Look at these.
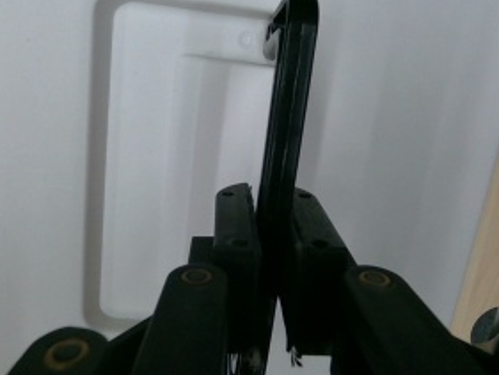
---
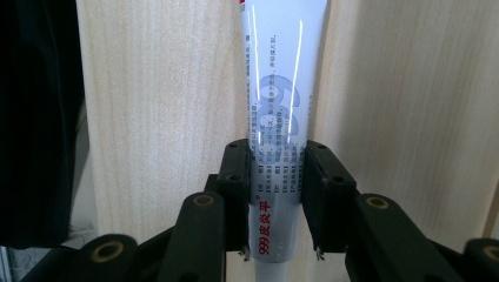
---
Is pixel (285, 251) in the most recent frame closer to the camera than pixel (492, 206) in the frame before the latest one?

Yes.

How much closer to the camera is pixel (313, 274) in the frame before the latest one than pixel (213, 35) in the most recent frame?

30 mm.

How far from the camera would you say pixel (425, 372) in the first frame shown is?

50 mm.

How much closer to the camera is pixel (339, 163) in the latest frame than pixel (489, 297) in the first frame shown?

264 mm.

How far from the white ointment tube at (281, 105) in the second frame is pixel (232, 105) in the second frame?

34 mm.

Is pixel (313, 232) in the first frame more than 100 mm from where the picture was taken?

No.

